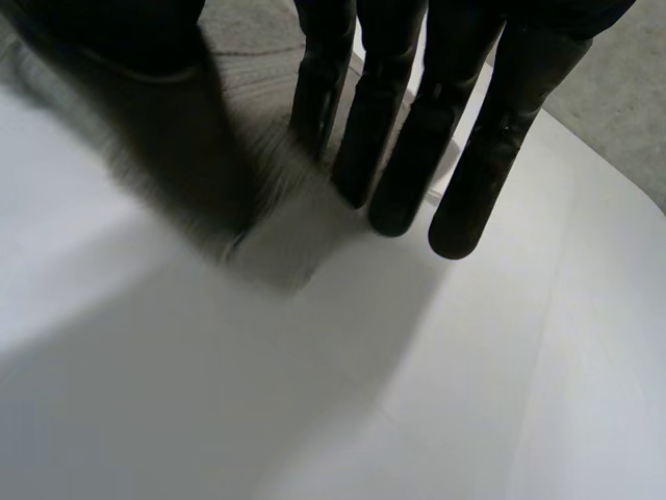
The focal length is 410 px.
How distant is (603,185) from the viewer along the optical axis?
447mm

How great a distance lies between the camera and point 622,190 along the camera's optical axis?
477mm

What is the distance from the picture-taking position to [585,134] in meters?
0.529

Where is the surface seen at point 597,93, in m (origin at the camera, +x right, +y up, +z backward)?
(0.333, 0.190, -0.504)

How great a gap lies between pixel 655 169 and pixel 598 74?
0.138 m

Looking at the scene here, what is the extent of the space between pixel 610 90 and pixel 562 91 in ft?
0.170

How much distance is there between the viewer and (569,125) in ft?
1.752

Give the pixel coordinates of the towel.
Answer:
(282, 245)

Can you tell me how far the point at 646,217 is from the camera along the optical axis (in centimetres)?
44.8

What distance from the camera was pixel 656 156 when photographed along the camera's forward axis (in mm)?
500

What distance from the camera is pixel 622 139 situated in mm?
510

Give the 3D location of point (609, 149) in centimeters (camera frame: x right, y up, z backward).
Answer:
(36.0, 12.5, -52.2)

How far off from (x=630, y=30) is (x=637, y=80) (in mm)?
57

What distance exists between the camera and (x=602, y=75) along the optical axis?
49.4 cm
